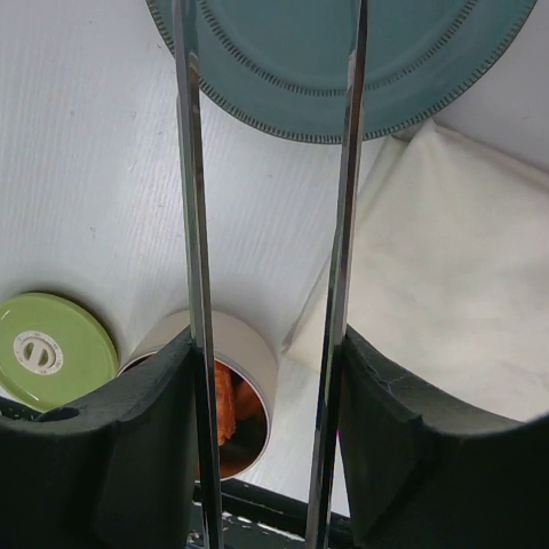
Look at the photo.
- In the camera image, does the lime-green lid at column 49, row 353 fail to be on the gripper's right?
- Yes.
- As a diptych made by cutting this image in two, which panel omits the lime-green lid, left or right?
- Right.
